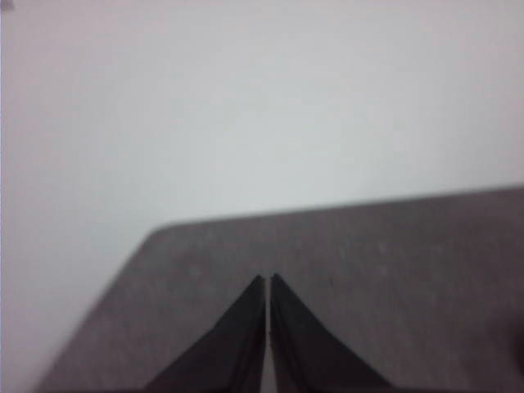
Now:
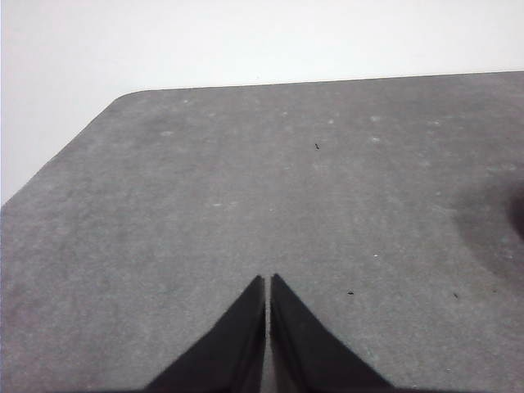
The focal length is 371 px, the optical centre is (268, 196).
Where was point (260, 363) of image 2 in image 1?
on the gripper
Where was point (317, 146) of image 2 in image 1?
[331, 283]
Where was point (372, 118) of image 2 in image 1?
[379, 248]
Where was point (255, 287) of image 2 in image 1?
on the gripper
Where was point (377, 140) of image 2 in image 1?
[385, 273]
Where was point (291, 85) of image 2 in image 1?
[304, 213]
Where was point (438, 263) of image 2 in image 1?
out of view
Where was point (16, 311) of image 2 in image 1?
out of view
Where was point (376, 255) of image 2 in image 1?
out of view
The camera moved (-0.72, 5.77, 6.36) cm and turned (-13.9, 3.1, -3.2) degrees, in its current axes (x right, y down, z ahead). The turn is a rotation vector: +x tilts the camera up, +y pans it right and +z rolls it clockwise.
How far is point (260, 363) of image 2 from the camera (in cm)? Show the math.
In image 1: it moves with the camera, so can't triangulate
Depth ≈ 11.0 cm
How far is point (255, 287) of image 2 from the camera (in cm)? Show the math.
In image 1: it moves with the camera, so can't triangulate
Depth ≈ 11.0 cm
